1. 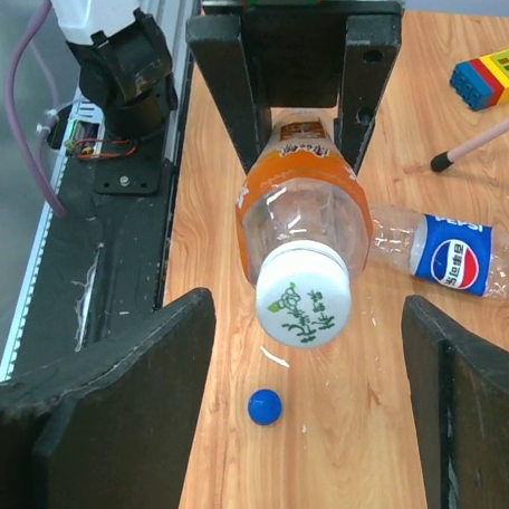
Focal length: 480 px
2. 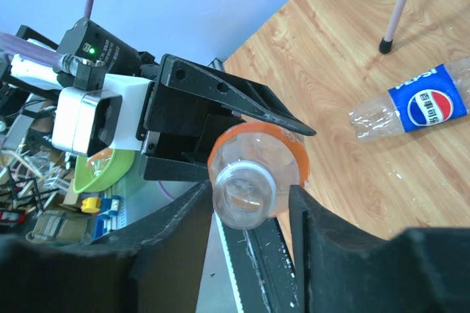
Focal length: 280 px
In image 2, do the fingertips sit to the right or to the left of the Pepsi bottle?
left
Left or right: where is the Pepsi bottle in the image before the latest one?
right
